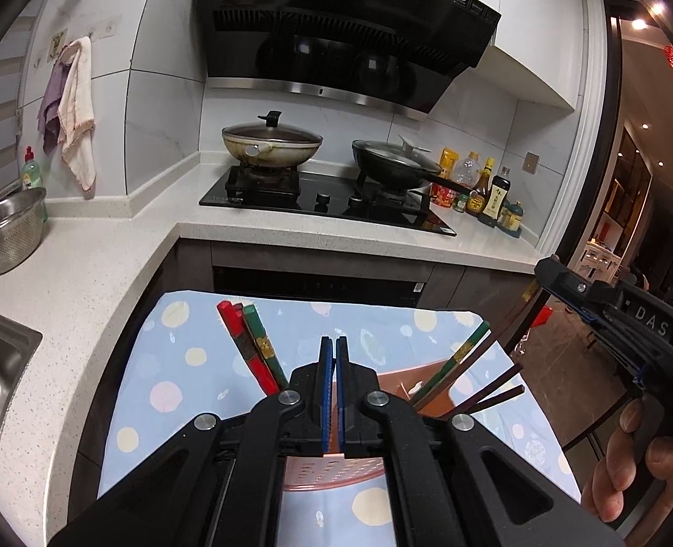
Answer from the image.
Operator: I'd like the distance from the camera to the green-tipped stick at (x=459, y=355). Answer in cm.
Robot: The z-distance from the camera to the green-tipped stick at (x=459, y=355) is 19.5 centimetres.
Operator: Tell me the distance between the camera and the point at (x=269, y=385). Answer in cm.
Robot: The estimated depth of the point at (x=269, y=385) from the camera is 16.4 centimetres.
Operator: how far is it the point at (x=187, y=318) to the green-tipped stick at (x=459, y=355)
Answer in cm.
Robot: The 3D distance between the point at (x=187, y=318) and the green-tipped stick at (x=459, y=355) comes to 38.8 centimetres.
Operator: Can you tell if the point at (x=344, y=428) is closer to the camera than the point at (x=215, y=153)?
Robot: yes
